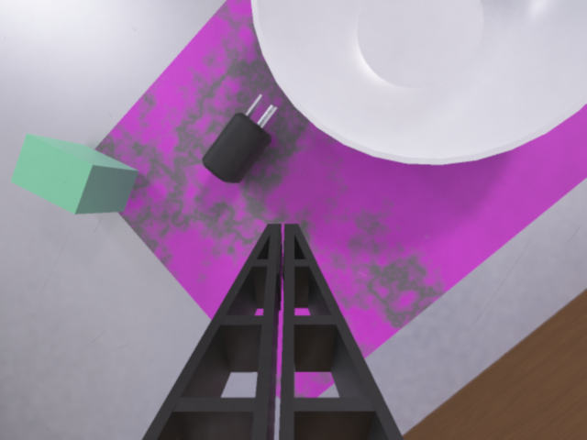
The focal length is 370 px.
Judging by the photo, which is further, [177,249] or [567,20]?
[177,249]

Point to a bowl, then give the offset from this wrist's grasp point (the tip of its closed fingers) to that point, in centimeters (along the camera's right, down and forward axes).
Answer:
[428,71], offset (9.0, -10.3, 10.2)

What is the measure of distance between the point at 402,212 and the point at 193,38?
19.3cm

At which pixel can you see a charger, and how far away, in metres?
(239,145), 0.227 metres

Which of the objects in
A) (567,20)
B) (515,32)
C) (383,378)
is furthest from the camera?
(383,378)

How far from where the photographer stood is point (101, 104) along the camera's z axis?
0.280 metres

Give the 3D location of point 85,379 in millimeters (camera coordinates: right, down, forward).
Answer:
(-169, 130, 297)

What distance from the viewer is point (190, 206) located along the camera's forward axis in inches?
10.70

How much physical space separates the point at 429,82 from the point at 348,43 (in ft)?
0.190

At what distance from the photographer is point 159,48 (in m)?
0.270

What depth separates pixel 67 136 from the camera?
0.287 meters

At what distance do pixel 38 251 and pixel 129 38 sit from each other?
0.603 feet

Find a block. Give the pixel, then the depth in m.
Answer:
[73,176], 0.232 m

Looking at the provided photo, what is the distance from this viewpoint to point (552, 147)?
22.7 cm

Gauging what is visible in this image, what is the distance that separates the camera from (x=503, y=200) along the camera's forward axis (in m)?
0.234

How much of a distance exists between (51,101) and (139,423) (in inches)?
10.42

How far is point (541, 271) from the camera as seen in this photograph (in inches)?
9.16

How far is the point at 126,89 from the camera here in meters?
0.276

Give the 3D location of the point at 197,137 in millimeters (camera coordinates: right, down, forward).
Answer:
(-70, -60, 268)

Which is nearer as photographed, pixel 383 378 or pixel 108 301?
pixel 383 378
